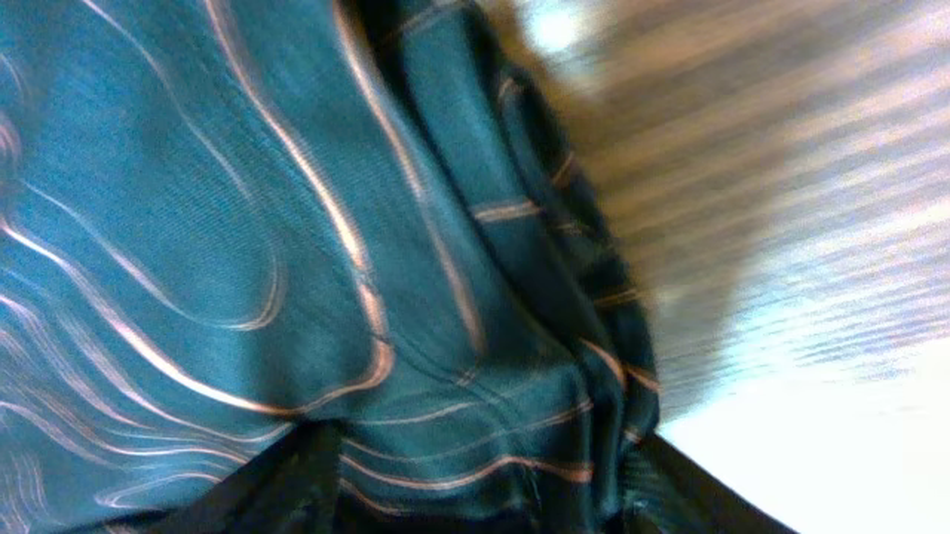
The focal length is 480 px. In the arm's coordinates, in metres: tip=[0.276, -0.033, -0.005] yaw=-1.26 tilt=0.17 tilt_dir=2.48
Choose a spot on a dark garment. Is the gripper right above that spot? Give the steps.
Dark garment: at (305, 238)
Spot straight below the gripper: (469, 441)
Offset right in the picture ≈ -0.026 m
Offset up in the picture ≈ 0.043 m
Picture right, in the arm's axes = (cos(yaw), sin(yaw)) = (cos(-1.26), sin(-1.26)) = (0.306, -0.952)
Picture up, in the arm's axes = (-sin(yaw), cos(yaw)) = (0.952, 0.306)
Move = offset right · picture right + offset up · picture up = -0.026 · (0.306, -0.952) + 0.043 · (0.952, 0.306) = (0.033, 0.038) m
Target = tip + move = (0.276, -0.033) + (0.033, 0.038) = (0.309, 0.005) m
Distance to move = √(0.033² + 0.038²) = 0.050 m
Lined up (within 0.02 m)? 0.050 ≥ 0.02, so no
